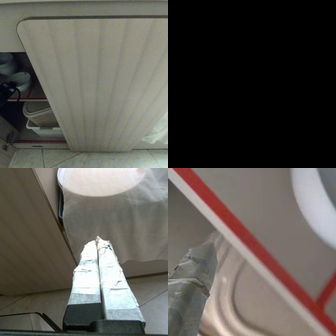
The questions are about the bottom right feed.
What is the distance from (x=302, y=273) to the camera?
195mm

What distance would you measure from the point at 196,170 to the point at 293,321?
0.581ft

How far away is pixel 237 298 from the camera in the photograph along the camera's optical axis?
0.275 meters

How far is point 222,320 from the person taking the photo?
0.274 m

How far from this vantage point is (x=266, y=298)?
11.09 inches

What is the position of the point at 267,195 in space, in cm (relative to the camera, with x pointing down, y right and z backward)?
(-3.8, 1.1, -19.2)

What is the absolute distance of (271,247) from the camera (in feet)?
0.624

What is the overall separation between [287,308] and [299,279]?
0.099m

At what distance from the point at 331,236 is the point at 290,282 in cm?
4.8

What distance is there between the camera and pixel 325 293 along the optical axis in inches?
7.87

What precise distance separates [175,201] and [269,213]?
1.478 feet

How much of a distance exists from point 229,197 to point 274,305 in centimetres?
13.8

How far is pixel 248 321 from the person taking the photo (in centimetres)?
27.4

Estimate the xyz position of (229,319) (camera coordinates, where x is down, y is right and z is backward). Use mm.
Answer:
(66, -22, -273)

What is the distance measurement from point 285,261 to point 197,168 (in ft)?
0.266

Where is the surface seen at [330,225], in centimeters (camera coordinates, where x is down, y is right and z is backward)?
(-1.4, 4.3, -15.1)

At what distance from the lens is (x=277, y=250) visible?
0.191m

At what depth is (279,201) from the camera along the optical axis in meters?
0.195
